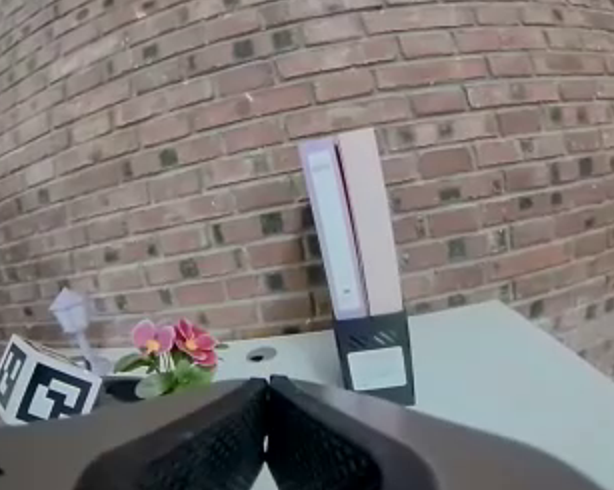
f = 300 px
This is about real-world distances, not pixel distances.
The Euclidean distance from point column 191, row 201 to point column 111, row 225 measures 207 millimetres.
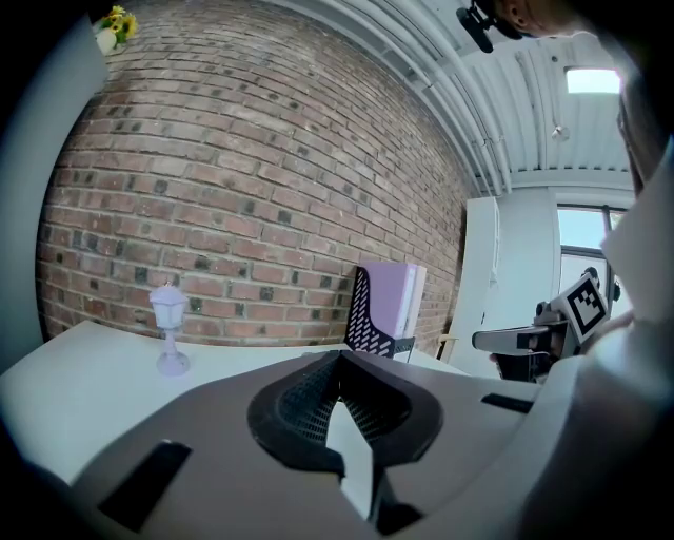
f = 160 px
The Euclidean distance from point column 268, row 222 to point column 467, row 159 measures 2291 millimetres.
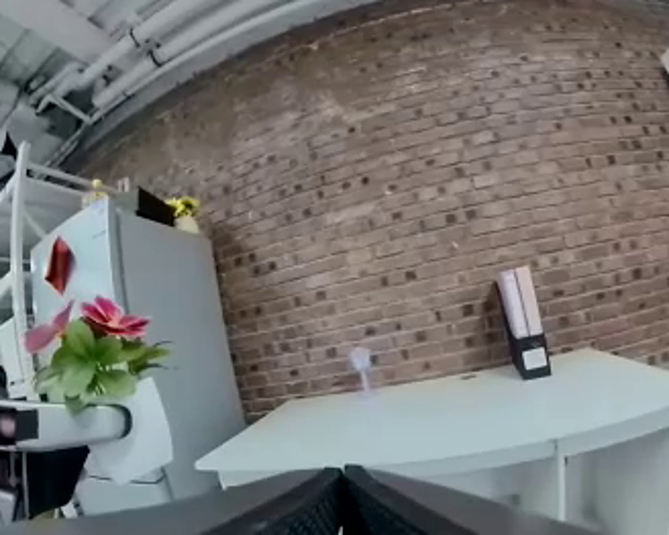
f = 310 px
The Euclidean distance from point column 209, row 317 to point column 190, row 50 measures 1379 millimetres.
